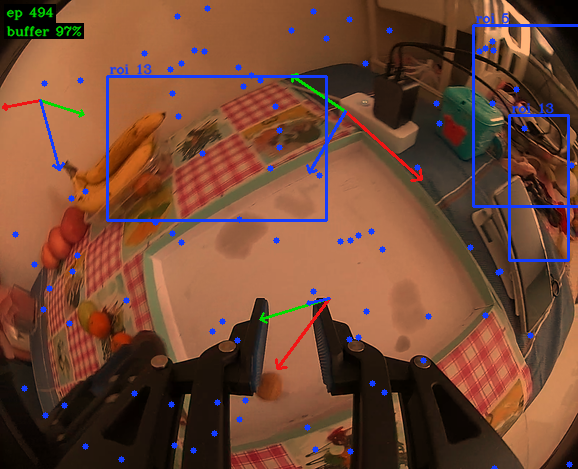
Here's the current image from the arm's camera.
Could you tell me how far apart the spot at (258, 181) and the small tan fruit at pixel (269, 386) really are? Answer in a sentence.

As the crow flies, the spot at (258, 181) to the small tan fruit at pixel (269, 386) is 20.0 cm.

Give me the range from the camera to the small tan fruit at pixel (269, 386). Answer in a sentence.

Seen from the camera, the small tan fruit at pixel (269, 386) lies at a depth of 16.6 cm.

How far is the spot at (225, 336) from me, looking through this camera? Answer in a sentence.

The z-distance from the camera to the spot at (225, 336) is 19.5 cm.

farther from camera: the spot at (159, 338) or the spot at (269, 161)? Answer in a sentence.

Out of the spot at (159, 338) and the spot at (269, 161), the one further from the camera is the spot at (269, 161).

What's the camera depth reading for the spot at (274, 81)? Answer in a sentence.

The spot at (274, 81) lies at roughly 36.9 cm from the camera.

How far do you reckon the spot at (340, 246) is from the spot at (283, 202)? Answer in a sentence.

The distance from the spot at (340, 246) to the spot at (283, 202) is 7.8 cm.

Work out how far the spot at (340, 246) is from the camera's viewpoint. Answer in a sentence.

The distance from the camera to the spot at (340, 246) is 20.6 cm.

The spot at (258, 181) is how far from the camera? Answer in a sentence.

Relative to the camera, the spot at (258, 181) sits at a depth of 22.4 cm.

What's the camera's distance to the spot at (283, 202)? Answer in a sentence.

From the look of it, the spot at (283, 202) is 23.6 cm from the camera.

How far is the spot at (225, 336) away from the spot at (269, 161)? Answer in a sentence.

As the crow flies, the spot at (225, 336) to the spot at (269, 161) is 20.6 cm.

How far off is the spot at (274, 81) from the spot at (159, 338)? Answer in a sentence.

The estimated distance from the spot at (274, 81) to the spot at (159, 338) is 48.3 cm.

